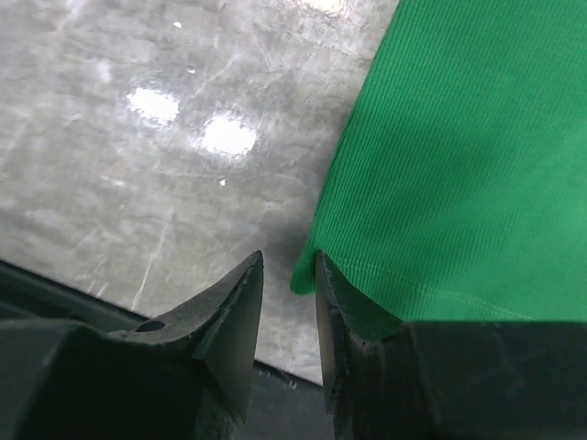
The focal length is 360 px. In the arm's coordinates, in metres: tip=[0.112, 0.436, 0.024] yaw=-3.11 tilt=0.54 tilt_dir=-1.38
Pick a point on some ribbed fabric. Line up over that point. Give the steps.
Ribbed fabric: pixel (451, 214)
Spot straight below the gripper: (291, 252)
Error right in the image ≈ 0.065 m
Error up in the image ≈ 0.021 m
Image right, in the arm's axes = (cos(yaw), sin(yaw)) = (cos(-3.11), sin(-3.11)) = (-1.000, -0.032)
Image up, in the arm's axes = (-sin(yaw), cos(yaw)) = (0.032, -1.000)
Move = error right * image right + error up * image up = 0.065 * (-1.000, -0.032) + 0.021 * (0.032, -1.000) = (-0.064, -0.023) m
Target = tip + move = (0.112, 0.436) + (-0.064, -0.023) = (0.048, 0.413) m
Length of the move = sqrt((-0.064)^2 + (-0.023)^2) = 0.068 m
Already lined up (within 0.02 m)? 0.068 >= 0.02, so no
